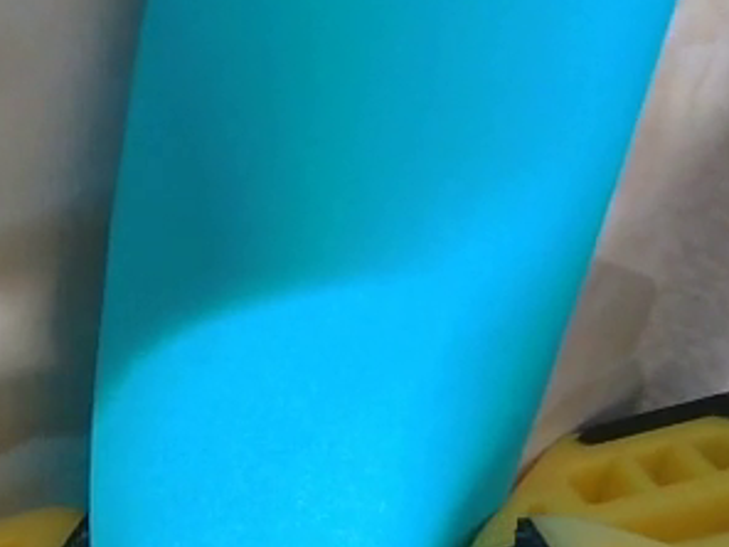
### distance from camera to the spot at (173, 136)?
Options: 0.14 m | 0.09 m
0.09 m

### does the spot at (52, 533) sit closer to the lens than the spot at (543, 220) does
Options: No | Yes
Yes

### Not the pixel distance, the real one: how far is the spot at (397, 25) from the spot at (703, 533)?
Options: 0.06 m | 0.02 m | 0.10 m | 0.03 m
0.10 m

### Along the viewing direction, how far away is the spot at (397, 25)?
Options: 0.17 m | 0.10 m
0.10 m

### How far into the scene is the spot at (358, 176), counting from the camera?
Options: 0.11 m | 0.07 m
0.11 m

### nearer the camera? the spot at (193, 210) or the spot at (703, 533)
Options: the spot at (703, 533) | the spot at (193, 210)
the spot at (193, 210)

